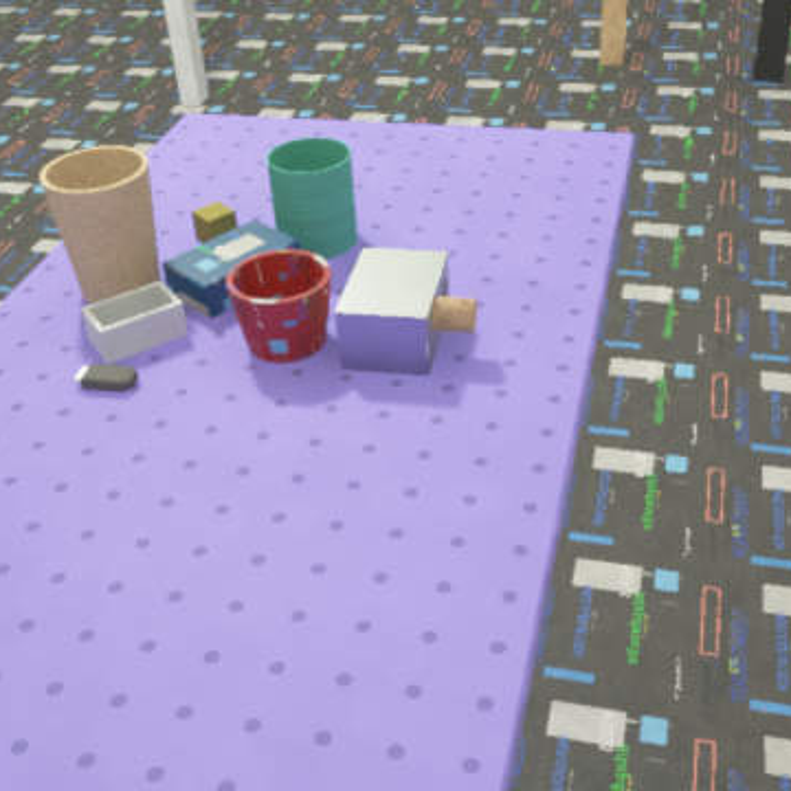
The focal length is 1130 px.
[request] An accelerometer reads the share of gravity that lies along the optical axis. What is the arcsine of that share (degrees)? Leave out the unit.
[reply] 36
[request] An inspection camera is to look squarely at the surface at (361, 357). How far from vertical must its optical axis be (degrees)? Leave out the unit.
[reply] 90
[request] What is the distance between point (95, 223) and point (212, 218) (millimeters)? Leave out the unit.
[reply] 139
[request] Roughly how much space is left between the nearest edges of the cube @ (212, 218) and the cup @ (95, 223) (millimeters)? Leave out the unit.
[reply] 56
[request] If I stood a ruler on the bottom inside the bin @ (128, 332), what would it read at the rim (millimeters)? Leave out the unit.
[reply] 26
